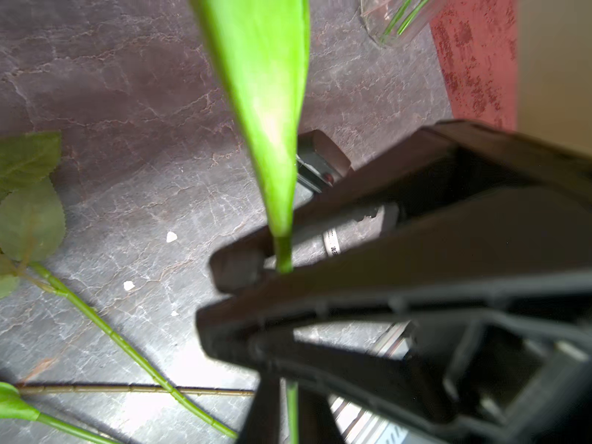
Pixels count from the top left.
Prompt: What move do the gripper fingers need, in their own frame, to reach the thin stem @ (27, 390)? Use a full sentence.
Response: Using the gripper's own axes, the move from the fingertips to the thin stem @ (27, 390) is 7.0 in to the left, 3.3 in down and 1.6 in forward.

